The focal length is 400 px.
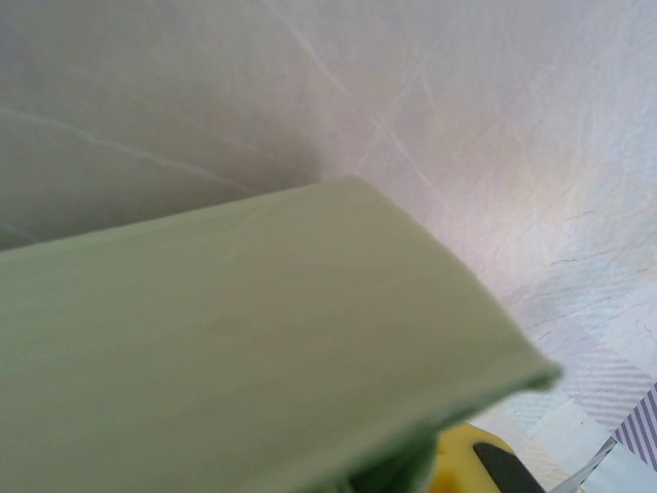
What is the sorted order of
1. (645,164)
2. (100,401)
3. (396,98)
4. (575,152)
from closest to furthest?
1. (100,401)
2. (396,98)
3. (575,152)
4. (645,164)

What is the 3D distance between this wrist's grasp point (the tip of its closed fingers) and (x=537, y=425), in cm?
18.4

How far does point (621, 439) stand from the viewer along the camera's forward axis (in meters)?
0.422

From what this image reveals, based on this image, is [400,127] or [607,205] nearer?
[400,127]

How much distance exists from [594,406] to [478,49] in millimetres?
310

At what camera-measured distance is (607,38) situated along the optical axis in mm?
77

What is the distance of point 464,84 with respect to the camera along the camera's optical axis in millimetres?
65

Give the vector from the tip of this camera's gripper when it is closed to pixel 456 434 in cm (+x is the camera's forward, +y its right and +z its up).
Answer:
(-2.8, 2.0, 0.5)

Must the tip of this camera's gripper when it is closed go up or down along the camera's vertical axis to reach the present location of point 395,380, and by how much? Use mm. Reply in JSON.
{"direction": "up", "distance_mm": 21}

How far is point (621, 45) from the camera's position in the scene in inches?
3.16

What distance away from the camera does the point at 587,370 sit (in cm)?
21.2

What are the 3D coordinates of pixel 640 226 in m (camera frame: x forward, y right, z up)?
(0.139, 0.110, 0.007)

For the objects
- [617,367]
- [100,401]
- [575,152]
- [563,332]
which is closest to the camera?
[100,401]

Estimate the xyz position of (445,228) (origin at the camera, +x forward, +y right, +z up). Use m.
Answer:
(0.082, 0.025, 0.004)

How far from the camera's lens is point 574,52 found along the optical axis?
0.242 feet

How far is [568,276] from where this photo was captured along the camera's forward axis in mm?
130

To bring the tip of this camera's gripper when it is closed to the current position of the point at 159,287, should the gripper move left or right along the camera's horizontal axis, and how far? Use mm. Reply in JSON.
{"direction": "left", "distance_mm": 20}

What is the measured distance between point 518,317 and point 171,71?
4.78 inches

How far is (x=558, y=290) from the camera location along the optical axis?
5.19 inches

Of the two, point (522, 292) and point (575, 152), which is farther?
point (522, 292)

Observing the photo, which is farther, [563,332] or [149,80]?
[563,332]

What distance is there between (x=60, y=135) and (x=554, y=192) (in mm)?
100

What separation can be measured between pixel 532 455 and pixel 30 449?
0.302 meters

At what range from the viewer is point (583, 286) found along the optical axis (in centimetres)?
14.2

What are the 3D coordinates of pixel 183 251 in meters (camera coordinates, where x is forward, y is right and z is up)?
(0.049, -0.017, 0.000)

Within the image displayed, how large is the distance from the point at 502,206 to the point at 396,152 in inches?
1.46

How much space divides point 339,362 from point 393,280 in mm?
13
